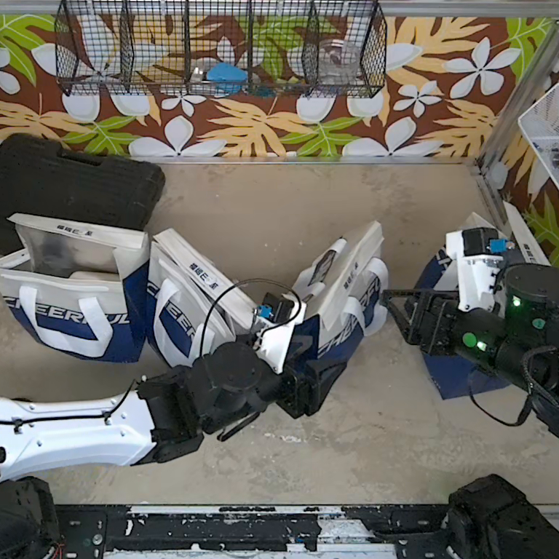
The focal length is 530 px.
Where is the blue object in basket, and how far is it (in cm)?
(226, 76), 96.1 cm
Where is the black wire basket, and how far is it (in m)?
(157, 37), 0.996 m
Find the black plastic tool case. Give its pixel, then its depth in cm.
(25, 177), 112.2 cm
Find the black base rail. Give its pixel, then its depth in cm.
(360, 536), 77.3 cm
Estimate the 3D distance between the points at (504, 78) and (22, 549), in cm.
118.0
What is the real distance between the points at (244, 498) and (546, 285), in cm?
53.9
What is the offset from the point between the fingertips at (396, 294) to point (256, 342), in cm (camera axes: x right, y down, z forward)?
-18.1, 5.5, -2.5
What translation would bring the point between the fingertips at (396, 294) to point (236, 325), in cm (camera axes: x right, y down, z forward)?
-20.5, 3.8, -0.8
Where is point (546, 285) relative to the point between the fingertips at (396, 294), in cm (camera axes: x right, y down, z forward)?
6.5, -3.8, -19.9
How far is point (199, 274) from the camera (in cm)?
72.2
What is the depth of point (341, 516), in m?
0.787
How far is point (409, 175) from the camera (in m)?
1.227
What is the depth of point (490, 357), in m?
0.552
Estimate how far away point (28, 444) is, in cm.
46.3
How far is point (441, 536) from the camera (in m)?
0.756
